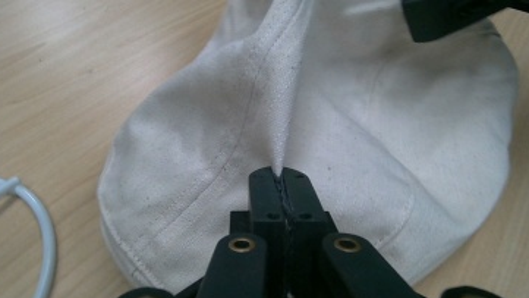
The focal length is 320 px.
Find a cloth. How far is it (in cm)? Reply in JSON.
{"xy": [326, 119], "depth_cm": 15.5}
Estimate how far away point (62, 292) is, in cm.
14.7
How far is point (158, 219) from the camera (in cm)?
12.7
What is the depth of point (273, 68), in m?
0.109
